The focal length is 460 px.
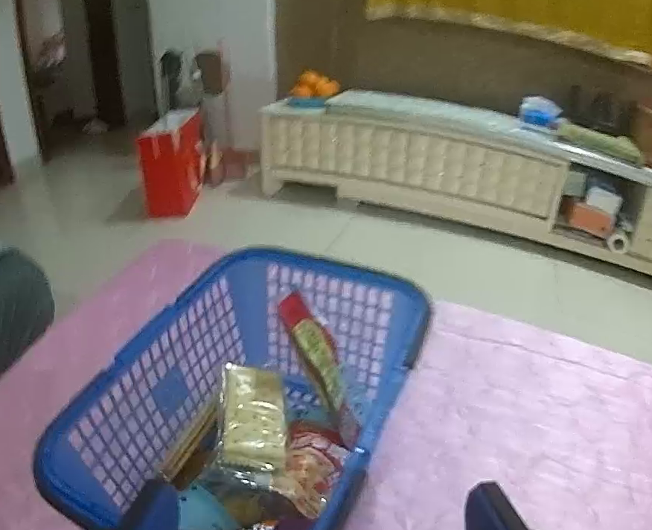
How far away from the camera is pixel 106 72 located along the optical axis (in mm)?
2943

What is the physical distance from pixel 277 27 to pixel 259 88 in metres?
0.304

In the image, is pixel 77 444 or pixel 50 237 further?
pixel 50 237

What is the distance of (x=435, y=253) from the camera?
4.839 ft

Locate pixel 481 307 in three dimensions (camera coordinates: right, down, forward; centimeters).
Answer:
(44.1, 10.8, 124.7)

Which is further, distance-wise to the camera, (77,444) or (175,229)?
(175,229)

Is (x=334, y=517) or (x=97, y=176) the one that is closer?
(x=334, y=517)

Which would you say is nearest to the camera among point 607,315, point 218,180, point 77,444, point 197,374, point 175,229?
point 77,444

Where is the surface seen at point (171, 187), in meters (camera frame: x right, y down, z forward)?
(-0.568, -0.308, 1.630)

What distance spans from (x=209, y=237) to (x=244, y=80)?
0.846 meters

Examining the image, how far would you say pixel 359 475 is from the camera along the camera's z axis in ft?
0.667

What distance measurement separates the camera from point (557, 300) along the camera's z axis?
4.218ft

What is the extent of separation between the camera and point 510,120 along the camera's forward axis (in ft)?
4.975

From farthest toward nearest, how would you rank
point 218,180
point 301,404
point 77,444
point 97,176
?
point 97,176, point 218,180, point 301,404, point 77,444

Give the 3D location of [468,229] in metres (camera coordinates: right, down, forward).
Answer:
(0.520, -0.144, 1.630)

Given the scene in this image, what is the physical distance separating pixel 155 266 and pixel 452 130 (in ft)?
3.838

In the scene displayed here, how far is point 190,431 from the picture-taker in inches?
11.44

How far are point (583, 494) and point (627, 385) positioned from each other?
0.172m

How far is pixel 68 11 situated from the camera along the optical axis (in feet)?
9.061

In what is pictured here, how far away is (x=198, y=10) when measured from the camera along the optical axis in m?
1.817

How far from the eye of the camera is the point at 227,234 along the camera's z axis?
157.9cm

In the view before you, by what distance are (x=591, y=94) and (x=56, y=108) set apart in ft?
13.180

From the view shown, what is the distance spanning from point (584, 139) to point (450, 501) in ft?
4.665
